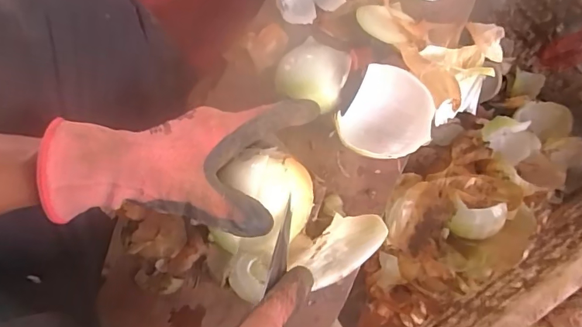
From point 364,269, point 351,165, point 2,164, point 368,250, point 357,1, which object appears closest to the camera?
point 2,164

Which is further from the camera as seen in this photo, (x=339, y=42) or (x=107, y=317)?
(x=339, y=42)

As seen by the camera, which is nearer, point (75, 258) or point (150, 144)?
point (150, 144)

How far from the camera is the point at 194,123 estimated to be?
0.323m

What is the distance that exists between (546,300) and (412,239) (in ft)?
0.573

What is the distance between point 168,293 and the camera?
0.388 m

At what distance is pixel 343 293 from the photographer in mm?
379

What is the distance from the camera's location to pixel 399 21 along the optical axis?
0.422 m

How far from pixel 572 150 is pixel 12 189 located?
0.692 m

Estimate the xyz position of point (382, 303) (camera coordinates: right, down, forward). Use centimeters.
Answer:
(10.8, 16.5, 52.3)

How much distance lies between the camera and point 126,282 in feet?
1.297

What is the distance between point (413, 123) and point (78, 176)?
0.268 meters

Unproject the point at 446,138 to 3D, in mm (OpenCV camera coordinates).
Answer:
(218, -34, 618)

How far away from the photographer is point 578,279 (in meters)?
0.382

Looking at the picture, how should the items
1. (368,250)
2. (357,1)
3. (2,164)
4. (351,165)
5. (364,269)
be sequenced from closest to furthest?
(2,164) < (368,250) < (351,165) < (357,1) < (364,269)

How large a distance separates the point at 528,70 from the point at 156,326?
0.665 metres

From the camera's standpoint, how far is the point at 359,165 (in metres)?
0.409

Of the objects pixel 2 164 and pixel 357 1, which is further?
pixel 357 1

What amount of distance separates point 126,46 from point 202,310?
230 millimetres

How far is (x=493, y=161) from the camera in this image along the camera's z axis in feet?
1.819

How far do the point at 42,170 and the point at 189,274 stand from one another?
15.3 centimetres

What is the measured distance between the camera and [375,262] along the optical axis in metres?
0.493

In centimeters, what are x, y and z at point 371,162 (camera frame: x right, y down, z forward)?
(7.4, -0.1, 41.0)
